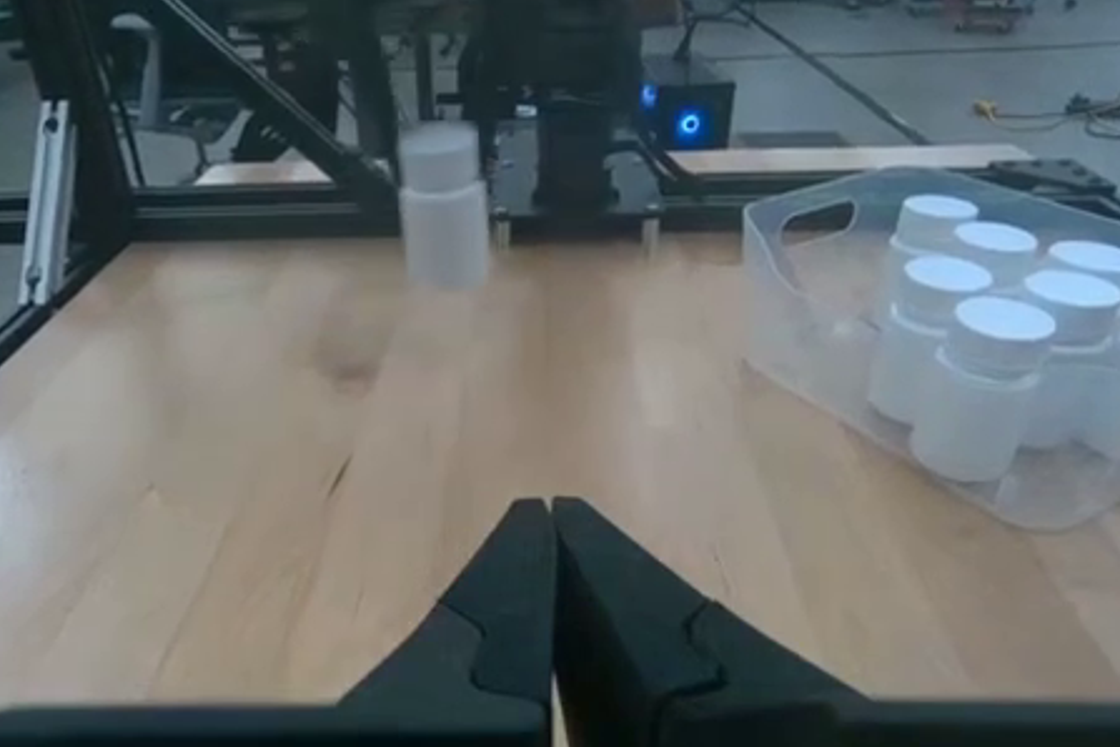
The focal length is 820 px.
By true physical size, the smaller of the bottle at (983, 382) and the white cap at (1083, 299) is the white cap.
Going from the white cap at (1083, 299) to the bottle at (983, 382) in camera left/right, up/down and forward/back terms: 4.7 centimeters to the left, 3.5 centimeters down and 0.7 centimeters back.
